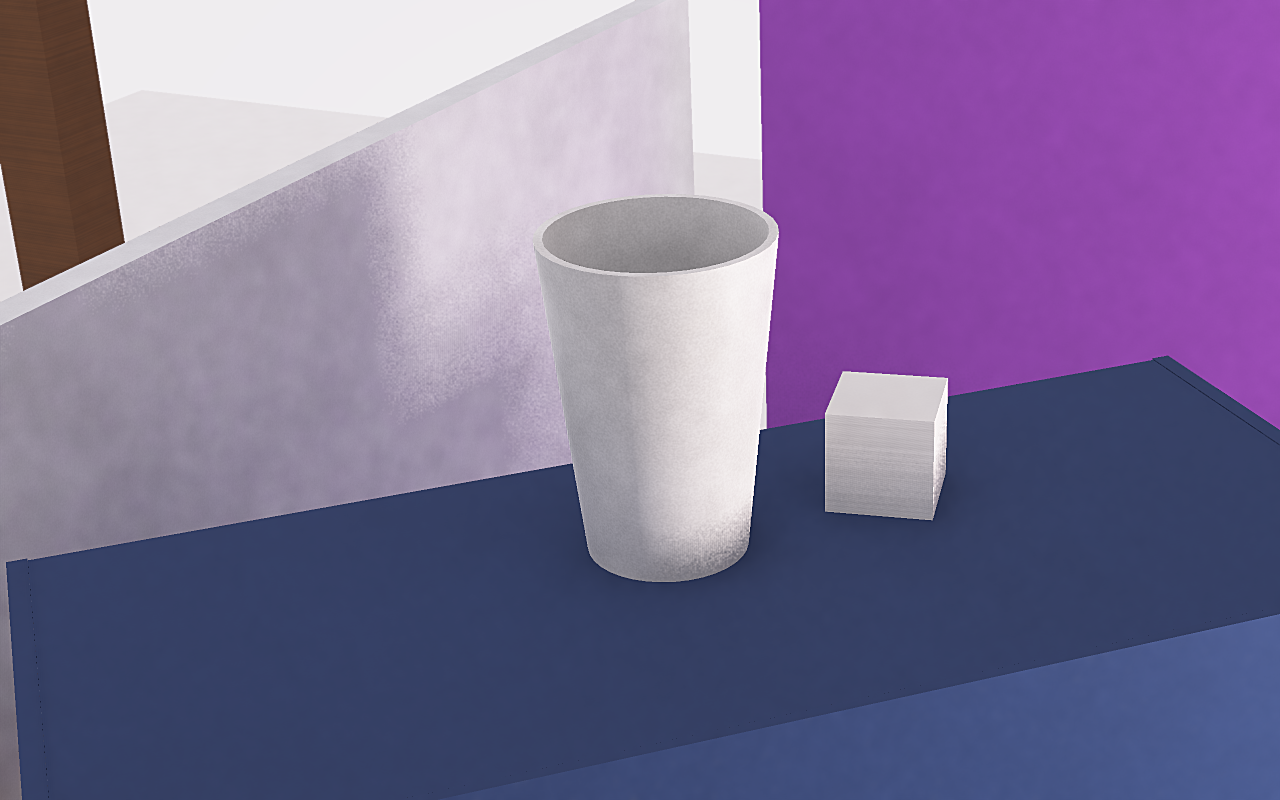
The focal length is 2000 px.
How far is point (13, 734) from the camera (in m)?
0.877
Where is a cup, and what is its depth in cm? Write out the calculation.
Location: (661, 373)
Opposite edges: (656, 194), (656, 581)
Size in the image = 581 − 194 = 387 px
Physical size ≈ 13.0 cm
Distance = focal length × physical size ÷ size in the image = 2000 × 13.0 ÷ 387 = 67.2 cm
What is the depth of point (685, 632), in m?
0.630
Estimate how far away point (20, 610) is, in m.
0.660
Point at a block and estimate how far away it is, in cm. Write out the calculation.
Location: (886, 445)
Opposite edges: (880, 515), (889, 374)
Size in the image = √((889 − 880)² + (515 − 374)²) = 141 px
Physical size ≈ 5.1 cm
Distance = focal length × physical size ÷ size in the image = 2000 × 5.1 ÷ 141 = 72.3 cm
